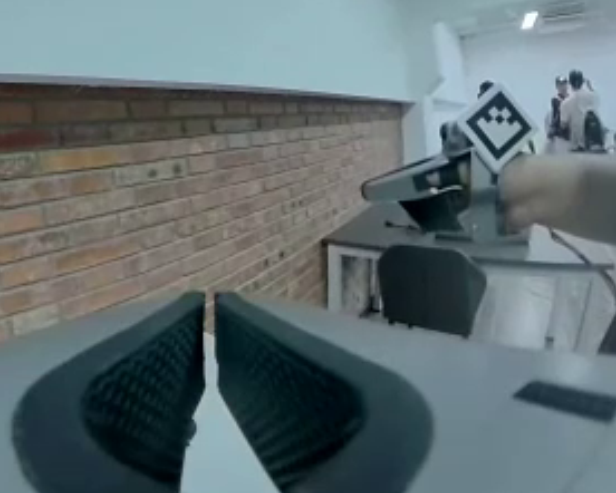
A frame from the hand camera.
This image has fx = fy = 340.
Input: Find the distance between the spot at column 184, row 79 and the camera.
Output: Estimated at 67.7 centimetres.
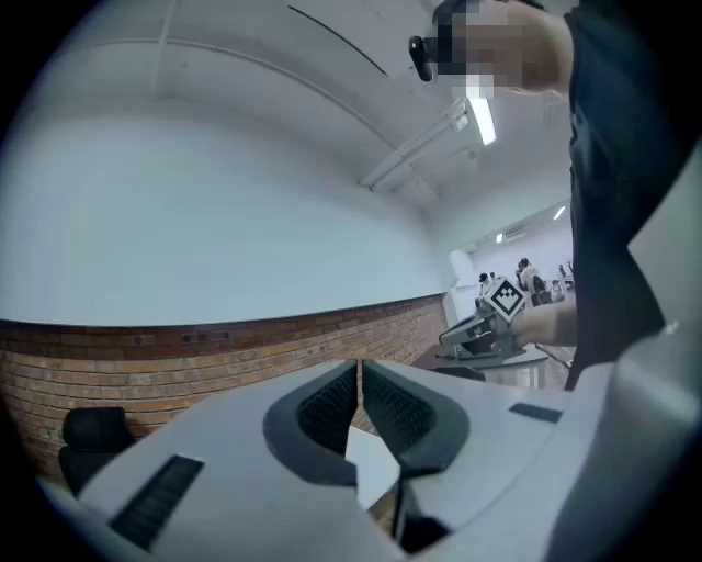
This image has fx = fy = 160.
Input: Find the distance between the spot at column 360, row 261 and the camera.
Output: Estimated at 130.5 centimetres.
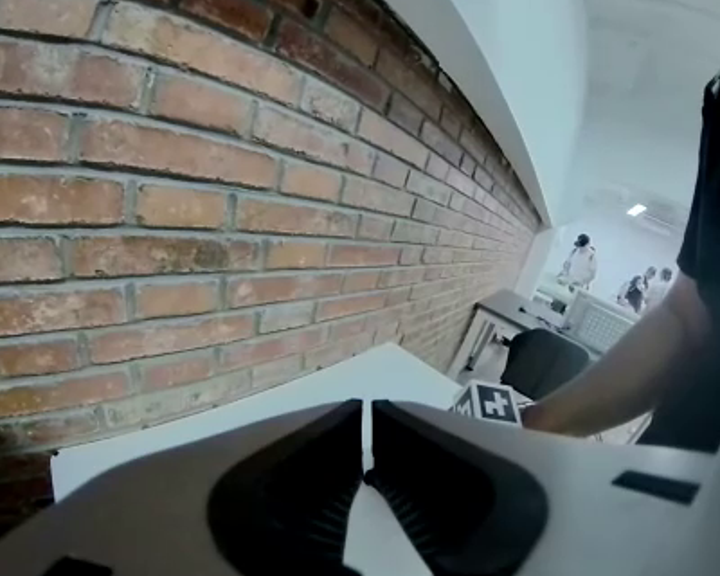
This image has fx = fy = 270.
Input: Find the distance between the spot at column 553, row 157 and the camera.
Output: Estimated at 113.3 centimetres.
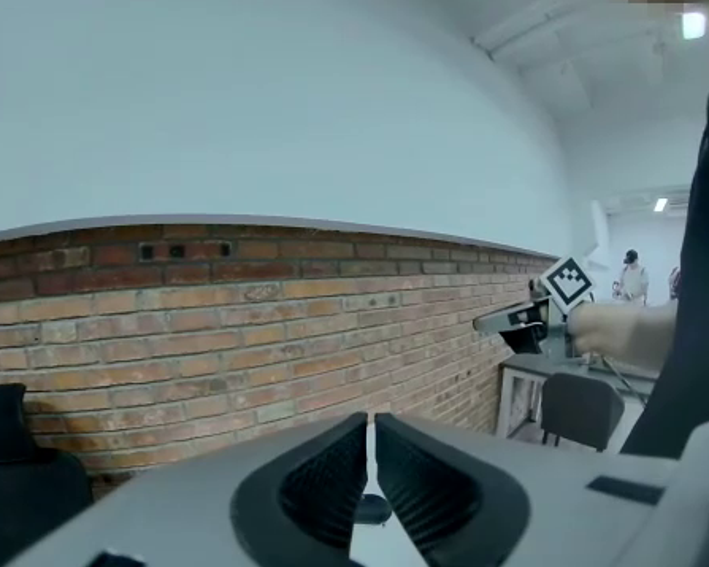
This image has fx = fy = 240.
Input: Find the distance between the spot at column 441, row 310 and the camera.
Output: Estimated at 99.5 centimetres.
